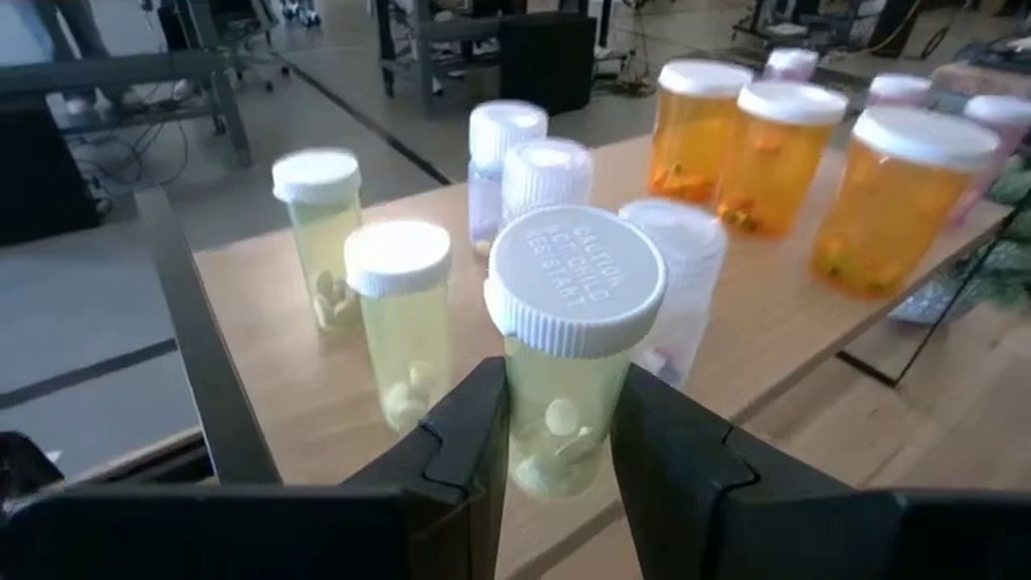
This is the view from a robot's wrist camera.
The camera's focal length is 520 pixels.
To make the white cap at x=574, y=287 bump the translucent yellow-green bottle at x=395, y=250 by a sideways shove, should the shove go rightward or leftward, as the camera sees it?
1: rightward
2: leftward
2
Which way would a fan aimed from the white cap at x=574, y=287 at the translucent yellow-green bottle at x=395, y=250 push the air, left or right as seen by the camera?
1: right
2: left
2
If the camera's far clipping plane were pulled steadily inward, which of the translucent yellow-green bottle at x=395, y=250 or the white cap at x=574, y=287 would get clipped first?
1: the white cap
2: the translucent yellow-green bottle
2
